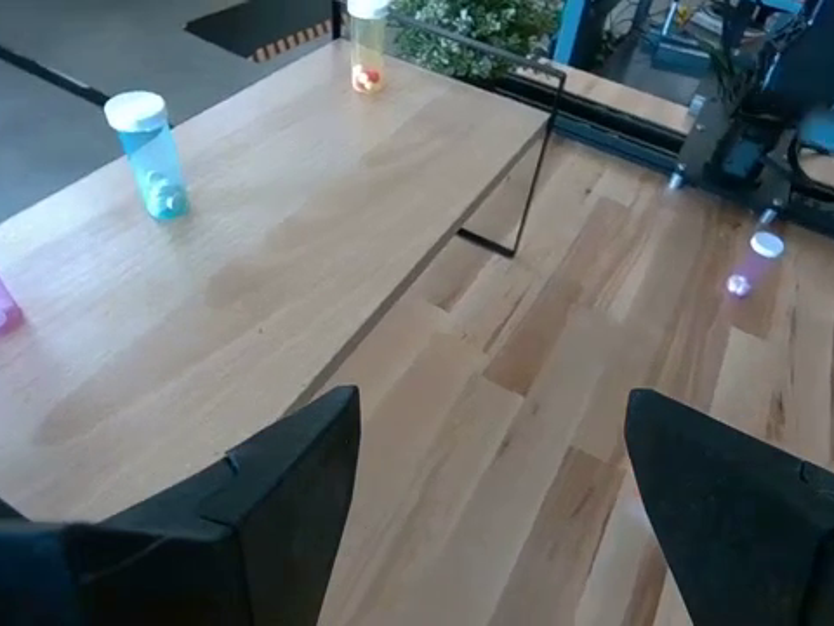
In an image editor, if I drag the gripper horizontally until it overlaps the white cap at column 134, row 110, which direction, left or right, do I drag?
Left
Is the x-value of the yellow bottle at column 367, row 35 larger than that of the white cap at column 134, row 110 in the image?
Yes
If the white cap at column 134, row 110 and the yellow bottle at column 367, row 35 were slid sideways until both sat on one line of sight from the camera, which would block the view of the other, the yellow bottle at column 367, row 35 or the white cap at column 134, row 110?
The white cap
